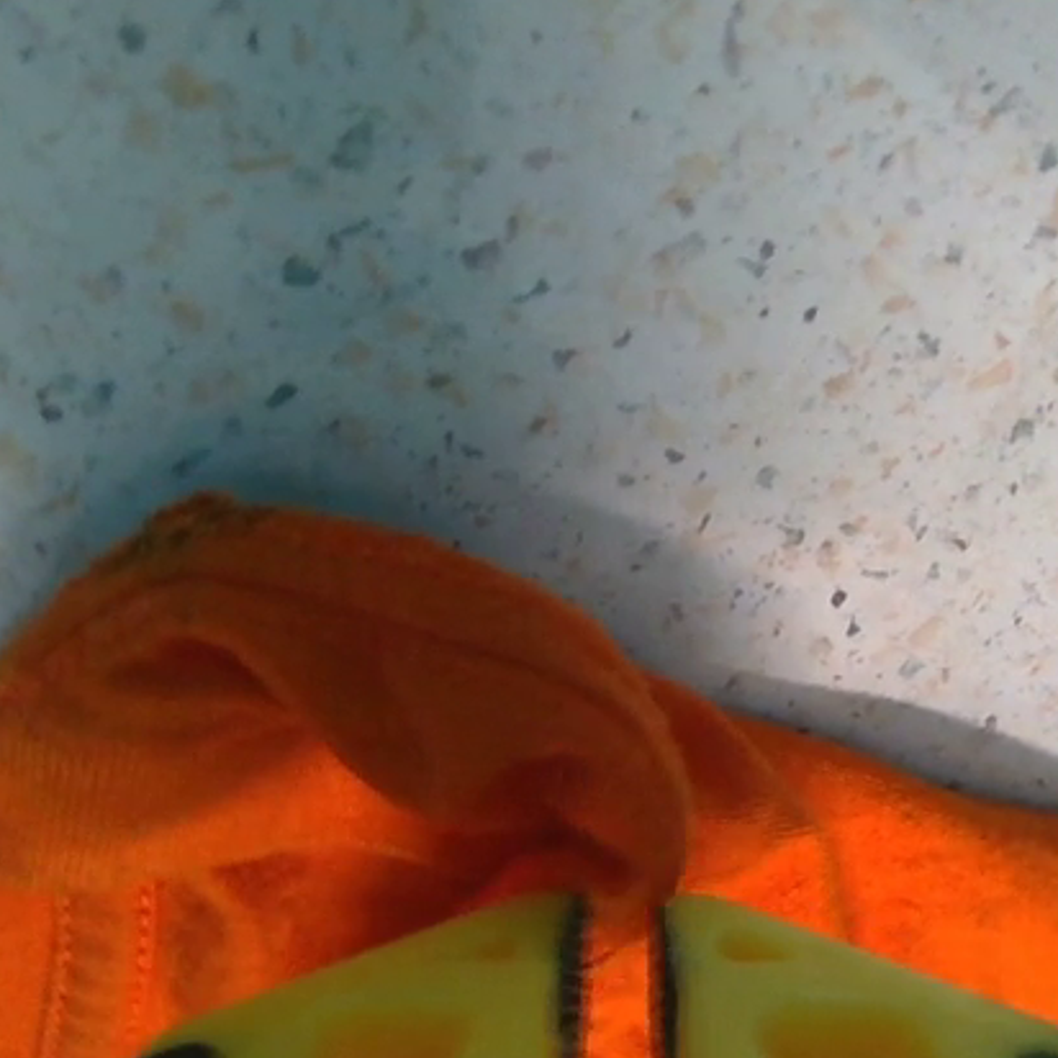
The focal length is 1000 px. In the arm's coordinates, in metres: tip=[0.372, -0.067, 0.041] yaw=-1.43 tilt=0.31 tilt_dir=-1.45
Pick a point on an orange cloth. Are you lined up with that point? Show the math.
Orange cloth: at (345, 733)
Going straight down, the gripper lands at: (590, 877)
Offset right in the picture ≈ -0.021 m
Offset up in the picture ≈ 0.019 m
Picture right, in the arm's axes = (cos(yaw), sin(yaw)) = (cos(-1.43), sin(-1.43)) = (0.140, -0.990)
Picture up, in the arm's axes = (-sin(yaw), cos(yaw)) = (0.990, 0.140)
Move = offset right * picture right + offset up * picture up = -0.021 * (0.140, -0.990) + 0.019 * (0.990, 0.140) = (0.016, 0.023) m
Target = tip + move = (0.372, -0.067) + (0.016, 0.023) = (0.388, -0.044) m
Distance to move = sqrt(0.016^2 + 0.023^2) = 0.028 m
Lined up (within 0.02 m)? 0.028 >= 0.02, so no
